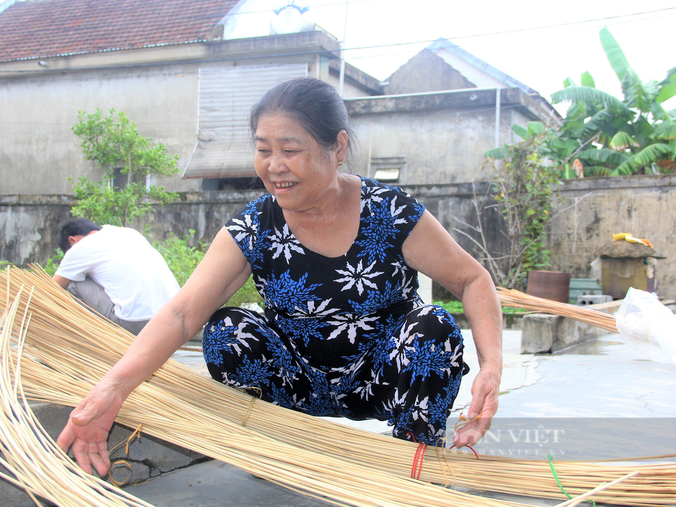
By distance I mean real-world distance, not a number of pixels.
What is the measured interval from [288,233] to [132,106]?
9.55 m

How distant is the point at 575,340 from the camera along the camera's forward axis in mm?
4146

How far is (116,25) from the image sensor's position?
11092 millimetres

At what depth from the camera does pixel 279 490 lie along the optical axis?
1385 mm

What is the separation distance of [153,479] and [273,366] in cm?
44

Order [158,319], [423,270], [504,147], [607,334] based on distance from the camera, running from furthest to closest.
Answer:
[504,147] > [607,334] > [423,270] > [158,319]

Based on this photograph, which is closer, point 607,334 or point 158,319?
point 158,319

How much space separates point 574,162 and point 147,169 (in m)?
5.89

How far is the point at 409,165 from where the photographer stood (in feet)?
29.0

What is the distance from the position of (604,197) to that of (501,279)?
1.41m

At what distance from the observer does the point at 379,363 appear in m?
1.45

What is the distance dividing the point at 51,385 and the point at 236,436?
487mm

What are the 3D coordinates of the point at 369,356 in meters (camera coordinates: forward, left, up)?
(1.49, -0.08, -0.26)

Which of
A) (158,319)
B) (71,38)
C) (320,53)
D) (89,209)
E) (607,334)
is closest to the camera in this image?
(158,319)

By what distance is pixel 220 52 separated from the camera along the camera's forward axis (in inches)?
377

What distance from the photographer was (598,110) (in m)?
8.87

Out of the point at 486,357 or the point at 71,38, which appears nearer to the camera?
the point at 486,357

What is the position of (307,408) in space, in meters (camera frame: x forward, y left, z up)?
(1.58, 0.08, -0.41)

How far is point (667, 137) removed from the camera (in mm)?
7883

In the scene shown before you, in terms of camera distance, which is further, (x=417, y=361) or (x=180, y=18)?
(x=180, y=18)

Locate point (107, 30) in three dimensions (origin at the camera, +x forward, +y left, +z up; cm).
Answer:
(1099, 430, 414)

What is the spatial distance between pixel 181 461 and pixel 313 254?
69 cm

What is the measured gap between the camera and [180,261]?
4.67 m
